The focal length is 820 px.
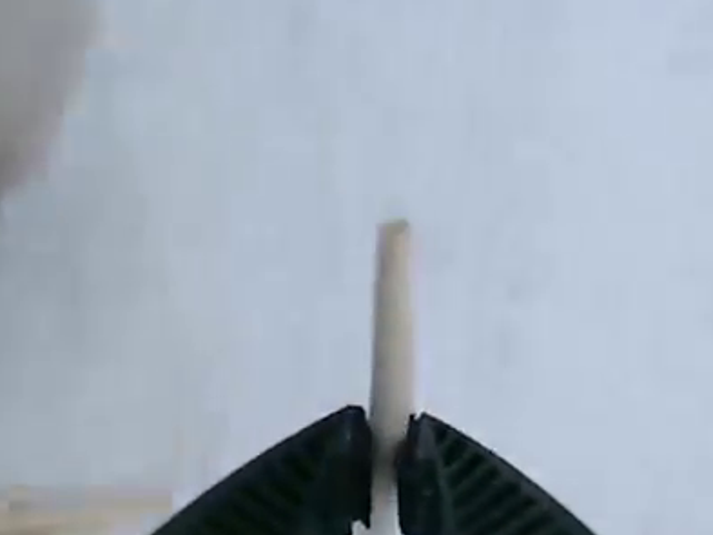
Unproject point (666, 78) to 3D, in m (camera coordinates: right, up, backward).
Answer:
(0.102, 0.062, -0.267)

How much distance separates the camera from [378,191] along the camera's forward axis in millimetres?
249

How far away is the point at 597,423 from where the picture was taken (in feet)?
0.843

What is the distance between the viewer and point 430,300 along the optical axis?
0.251m

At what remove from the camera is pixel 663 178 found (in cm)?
26.5

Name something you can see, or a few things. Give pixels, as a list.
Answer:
- chopstick (390, 320)

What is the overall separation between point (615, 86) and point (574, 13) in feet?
0.087

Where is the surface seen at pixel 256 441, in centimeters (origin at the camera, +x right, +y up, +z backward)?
(-2.9, -5.1, -24.1)

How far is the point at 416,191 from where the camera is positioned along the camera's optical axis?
0.251m

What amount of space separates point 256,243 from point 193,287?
0.022 m

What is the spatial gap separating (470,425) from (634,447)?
5.6 cm

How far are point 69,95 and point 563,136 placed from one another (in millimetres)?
147

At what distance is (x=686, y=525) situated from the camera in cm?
25.9

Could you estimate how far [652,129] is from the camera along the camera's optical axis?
10.45 inches

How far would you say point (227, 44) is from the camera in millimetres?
245
